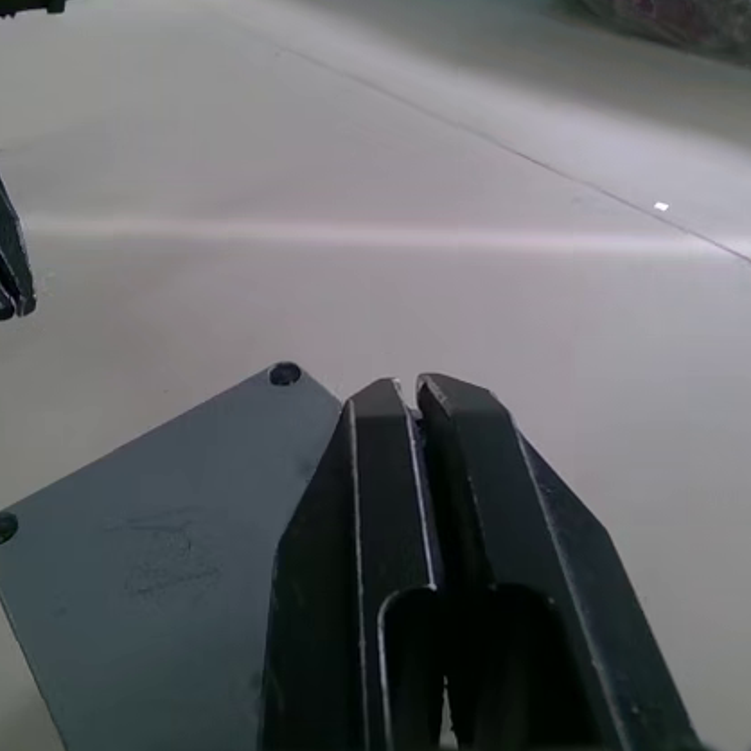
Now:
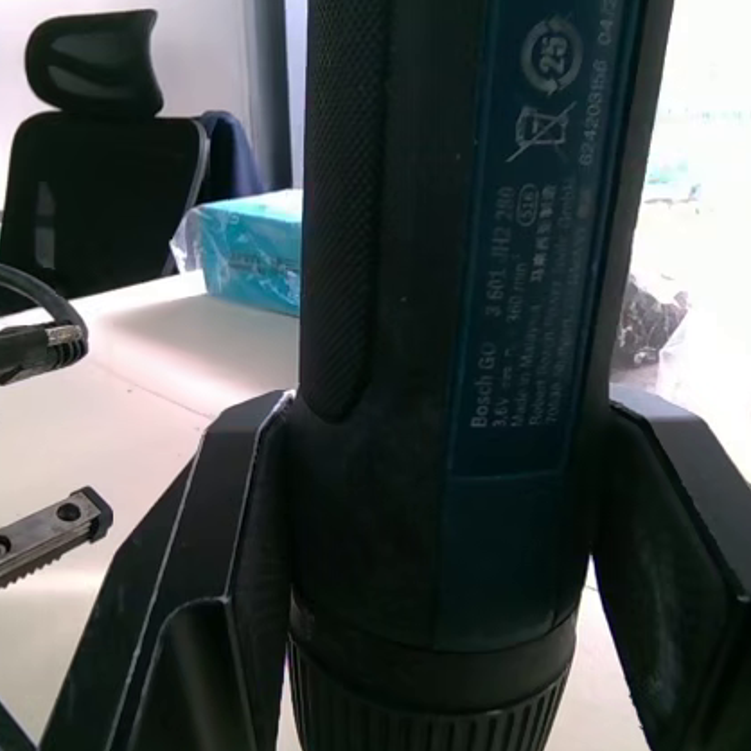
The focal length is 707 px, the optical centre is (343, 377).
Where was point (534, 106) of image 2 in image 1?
moved
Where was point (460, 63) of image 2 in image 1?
moved
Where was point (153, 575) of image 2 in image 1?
on the gripper
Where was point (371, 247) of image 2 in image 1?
moved
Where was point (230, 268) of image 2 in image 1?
out of view
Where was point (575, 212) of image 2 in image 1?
moved
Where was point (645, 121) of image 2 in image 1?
moved
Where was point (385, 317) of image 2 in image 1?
moved
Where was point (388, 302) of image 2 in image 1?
moved
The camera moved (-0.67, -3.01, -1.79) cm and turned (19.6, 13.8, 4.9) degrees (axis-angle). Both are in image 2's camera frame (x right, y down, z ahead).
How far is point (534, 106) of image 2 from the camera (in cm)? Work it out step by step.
Match in image 1: it moved, so can't triangulate
Depth: about 6.0 cm
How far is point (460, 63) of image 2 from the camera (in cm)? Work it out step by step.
Match in image 1: it moved, so can't triangulate
Depth: about 6.0 cm
